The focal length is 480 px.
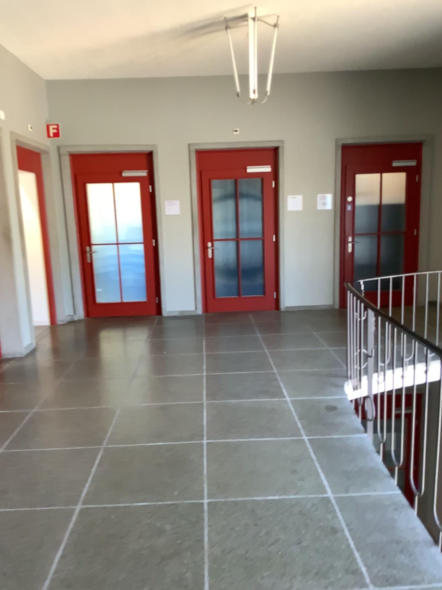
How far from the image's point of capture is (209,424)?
3.57 meters

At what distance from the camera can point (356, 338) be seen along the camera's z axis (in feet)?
11.4

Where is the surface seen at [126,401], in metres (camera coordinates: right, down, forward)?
(-0.78, 0.93, 4.02)

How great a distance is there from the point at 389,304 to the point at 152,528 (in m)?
3.10

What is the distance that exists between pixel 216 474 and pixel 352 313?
155 cm

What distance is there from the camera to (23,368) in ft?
16.0

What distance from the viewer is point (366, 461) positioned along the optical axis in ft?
9.75

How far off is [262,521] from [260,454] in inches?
26.7

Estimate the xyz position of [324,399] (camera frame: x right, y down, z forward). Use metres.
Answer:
(0.85, 0.89, 3.92)

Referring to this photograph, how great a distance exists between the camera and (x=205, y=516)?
248cm

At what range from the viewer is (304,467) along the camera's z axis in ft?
9.59

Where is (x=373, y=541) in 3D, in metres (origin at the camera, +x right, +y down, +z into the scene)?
(0.72, 1.19, 2.28)

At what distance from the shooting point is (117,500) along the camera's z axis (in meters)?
2.65

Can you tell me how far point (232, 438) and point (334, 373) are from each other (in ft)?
4.99

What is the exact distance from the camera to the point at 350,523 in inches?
94.8

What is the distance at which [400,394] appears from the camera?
269cm

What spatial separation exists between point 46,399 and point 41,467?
1.17m
